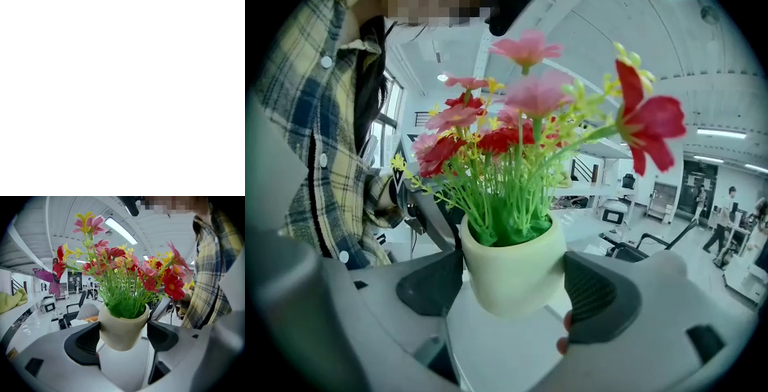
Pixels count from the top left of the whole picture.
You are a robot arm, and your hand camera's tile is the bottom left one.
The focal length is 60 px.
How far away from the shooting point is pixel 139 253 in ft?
9.137

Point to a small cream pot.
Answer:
(123, 329)
